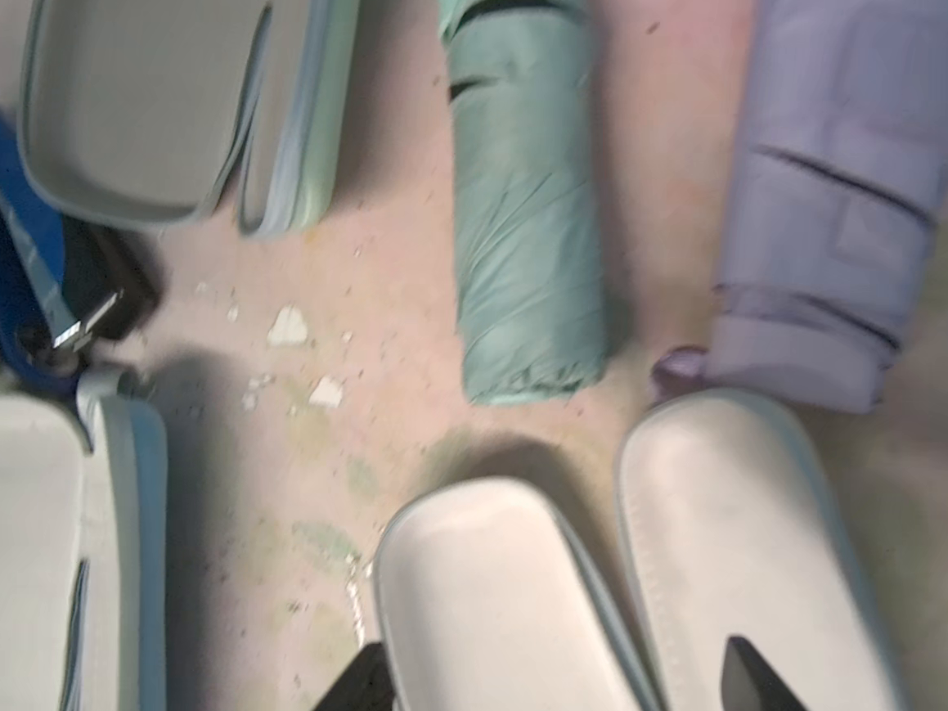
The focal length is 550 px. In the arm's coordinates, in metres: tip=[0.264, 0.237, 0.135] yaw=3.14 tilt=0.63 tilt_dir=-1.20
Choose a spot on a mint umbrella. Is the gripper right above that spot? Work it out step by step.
Mint umbrella: pixel (527, 179)
Spot straight below the gripper: (628, 526)
Error right in the picture: about -0.029 m
Error up in the picture: about 0.117 m
Picture right, in the arm's axes = (cos(yaw), sin(yaw)) = (cos(3.14), sin(3.14)) = (-1.000, 0.002)
Picture up, in the arm's axes = (-sin(yaw), cos(yaw)) = (-0.002, -1.000)
Move = error right * picture right + error up * picture up = -0.029 * (-1.000, 0.002) + 0.117 * (-0.002, -1.000) = (0.029, -0.117) m
Target = tip + move = (0.264, 0.237) + (0.029, -0.117) = (0.293, 0.120) m
Length of the move = sqrt(0.029^2 + (-0.117)^2) = 0.121 m
Lined up (within 0.02 m)? 0.121 >= 0.02, so no
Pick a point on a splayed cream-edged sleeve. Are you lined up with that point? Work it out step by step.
Splayed cream-edged sleeve: pixel (601, 604)
Spot straight below the gripper: (628, 526)
Error right in the picture: about -0.010 m
Error up in the picture: about -0.027 m
Picture right, in the arm's axes = (cos(yaw), sin(yaw)) = (cos(3.14), sin(3.14)) = (-1.000, 0.002)
Picture up, in the arm's axes = (-sin(yaw), cos(yaw)) = (-0.002, -1.000)
Move = error right * picture right + error up * picture up = -0.010 * (-1.000, 0.002) + (-0.027) * (-0.002, -1.000) = (0.010, 0.027) m
Target = tip + move = (0.264, 0.237) + (0.010, 0.027) = (0.274, 0.264) m
Length of the move = sqrt(0.010^2 + 0.027^2) = 0.029 m
Lined up (within 0.02 m)? 0.029 >= 0.02, so no
